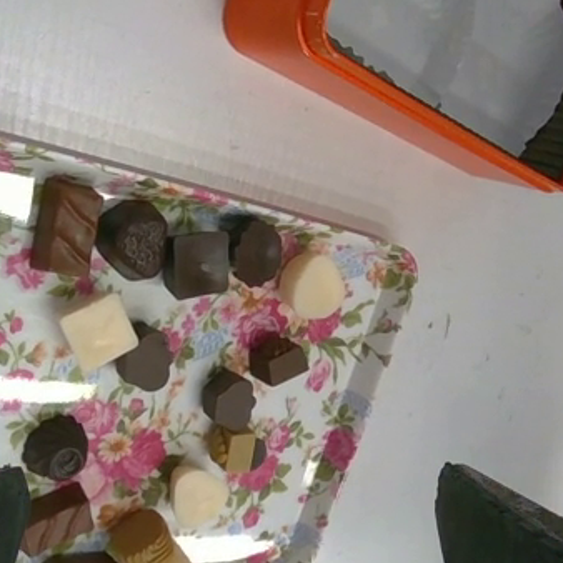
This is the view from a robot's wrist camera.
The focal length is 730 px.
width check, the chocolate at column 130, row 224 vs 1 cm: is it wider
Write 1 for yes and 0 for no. 1
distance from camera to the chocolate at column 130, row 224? ~28.8 cm.
